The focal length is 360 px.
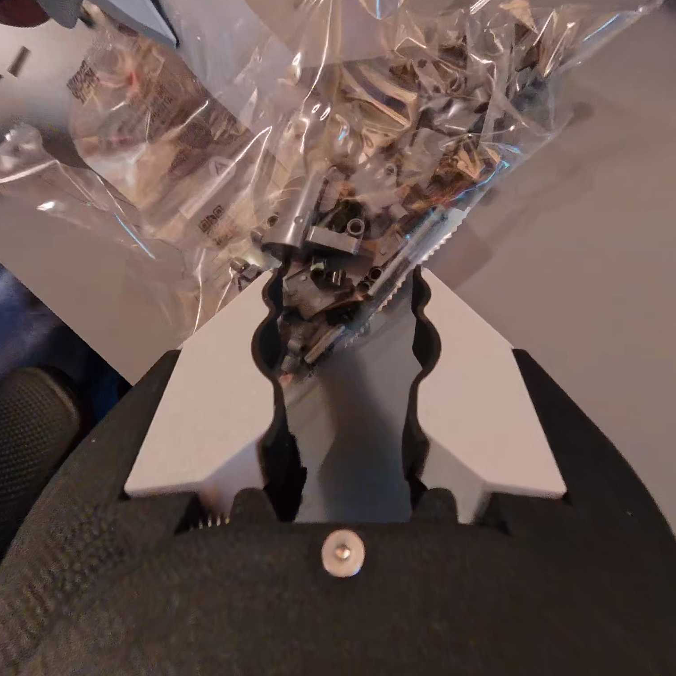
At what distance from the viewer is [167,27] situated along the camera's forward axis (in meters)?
0.150

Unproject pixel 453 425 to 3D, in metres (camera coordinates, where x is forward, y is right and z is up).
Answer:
(0.074, 0.024, -0.017)

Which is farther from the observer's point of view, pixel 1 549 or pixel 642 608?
pixel 1 549

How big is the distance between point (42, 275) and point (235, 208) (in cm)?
14.4

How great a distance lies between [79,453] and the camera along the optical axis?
0.230 feet

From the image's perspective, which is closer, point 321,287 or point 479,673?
point 479,673

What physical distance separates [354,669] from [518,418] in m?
0.051

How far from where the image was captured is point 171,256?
0.201 meters

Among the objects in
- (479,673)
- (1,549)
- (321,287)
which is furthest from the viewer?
(1,549)

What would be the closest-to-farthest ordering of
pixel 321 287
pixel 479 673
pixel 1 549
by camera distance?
pixel 479 673
pixel 321 287
pixel 1 549

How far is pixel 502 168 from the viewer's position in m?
0.145

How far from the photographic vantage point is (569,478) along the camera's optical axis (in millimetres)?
65

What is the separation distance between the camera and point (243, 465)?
0.235 ft

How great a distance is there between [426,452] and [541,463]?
0.021 meters

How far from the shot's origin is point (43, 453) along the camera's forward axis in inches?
7.88

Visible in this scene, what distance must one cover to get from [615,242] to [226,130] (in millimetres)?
196

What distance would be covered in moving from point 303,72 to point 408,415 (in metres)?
0.189

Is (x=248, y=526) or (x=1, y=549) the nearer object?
(x=248, y=526)

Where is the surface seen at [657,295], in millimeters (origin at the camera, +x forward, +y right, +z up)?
(126, 116, 17)

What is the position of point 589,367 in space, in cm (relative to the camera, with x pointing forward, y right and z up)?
(13.1, 9.3, -1.0)

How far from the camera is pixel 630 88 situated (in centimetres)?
13.4

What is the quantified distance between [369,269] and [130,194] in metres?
0.167

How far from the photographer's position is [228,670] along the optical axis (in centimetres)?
4.4
